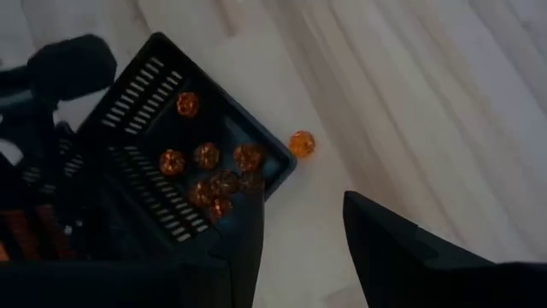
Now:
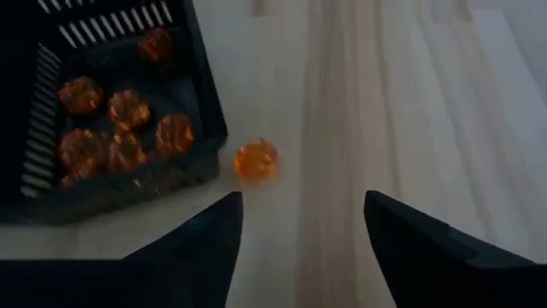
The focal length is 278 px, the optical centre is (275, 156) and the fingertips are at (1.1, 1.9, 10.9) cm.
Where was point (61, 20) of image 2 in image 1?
[124, 125]
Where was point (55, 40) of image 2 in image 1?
[126, 138]
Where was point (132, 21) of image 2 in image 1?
[160, 96]
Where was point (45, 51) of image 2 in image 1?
[130, 149]
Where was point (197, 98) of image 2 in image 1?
[241, 129]
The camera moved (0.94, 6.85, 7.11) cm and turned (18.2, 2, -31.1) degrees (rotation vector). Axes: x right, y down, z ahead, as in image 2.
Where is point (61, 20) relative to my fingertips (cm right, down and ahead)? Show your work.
Same point in image 1: (124, 125)
Lens distortion: small
Without the rotation = (124, 125) rotated by (-18.2, -2, 31.1) degrees = (131, 134)
Parallax in y = 134 - 20 = 114 px
Pixels from centre = 134 - 156 = -22 px
Depth = (focal length * move down - pixels from centre * move ahead) / parallax = (278 * 6.85 - (-22) * 7.11) / 114 = (1904.3 - (-156.42)) / 114 = 2060.72 / 114 = 18.1 cm
Right of the camera ≈ -14.2 cm
Down from the camera ≈ -9.0 cm
Offset = (right, down, depth) - fingertips = (-14.2, -9.0, 18.1) - (1.1, 1.9, 10.9) = (-15.3, -10.9, 7.2) cm
If I closed now, would that point be between the fingertips? no
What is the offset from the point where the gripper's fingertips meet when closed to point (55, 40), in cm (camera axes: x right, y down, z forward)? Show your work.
Same point in image 1: (126, 138)
Lens distortion: small
Without the rotation = (126, 138) rotated by (-18.2, -2, 31.1) degrees = (124, 145)
Parallax in y = 145 - 40 = 105 px
Pixels from centre = 145 - 156 = -11 px
Depth = (focal length * move down - pixels from centre * move ahead) / parallax = (278 * 6.85 - (-11) * 7.11) / 105 = (1904.3 - (-78.21)) / 105 = 1982.51 / 105 = 18.9 cm
Right of the camera ≈ -15.2 cm
Down from the camera ≈ -8.0 cm
Offset = (right, down, depth) - fingertips = (-15.2, -8.0, 18.9) - (1.1, 1.9, 10.9) = (-16.3, -9.9, 8.0) cm
If I closed now, would that point be between the fingertips? no
